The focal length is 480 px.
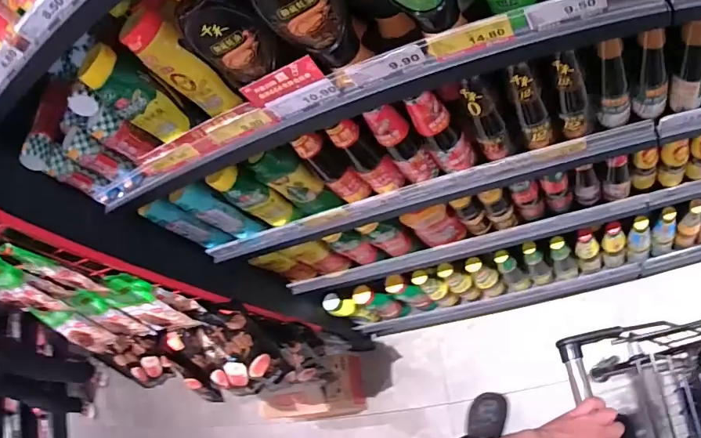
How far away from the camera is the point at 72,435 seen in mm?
2488

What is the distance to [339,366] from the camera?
1.527 m

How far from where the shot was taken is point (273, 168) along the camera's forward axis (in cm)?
76.7

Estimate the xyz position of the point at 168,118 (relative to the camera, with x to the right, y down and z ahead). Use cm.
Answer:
(-25.1, -13.2, 60.6)

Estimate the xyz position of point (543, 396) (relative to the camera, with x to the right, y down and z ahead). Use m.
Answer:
(0.587, 0.565, 1.348)

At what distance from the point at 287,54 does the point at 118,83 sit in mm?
221

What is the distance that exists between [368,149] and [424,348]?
1.093 m

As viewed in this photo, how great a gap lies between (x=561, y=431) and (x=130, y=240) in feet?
2.938

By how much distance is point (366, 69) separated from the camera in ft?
1.755

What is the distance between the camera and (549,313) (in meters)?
1.478

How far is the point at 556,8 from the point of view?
1.447ft

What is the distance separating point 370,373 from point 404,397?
0.540 ft

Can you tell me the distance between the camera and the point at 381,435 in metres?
1.540

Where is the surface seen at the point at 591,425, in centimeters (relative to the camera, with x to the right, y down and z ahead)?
(27.8, 25.2, 48.3)

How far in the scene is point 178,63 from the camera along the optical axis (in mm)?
533

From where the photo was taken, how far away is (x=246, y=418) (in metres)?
1.945
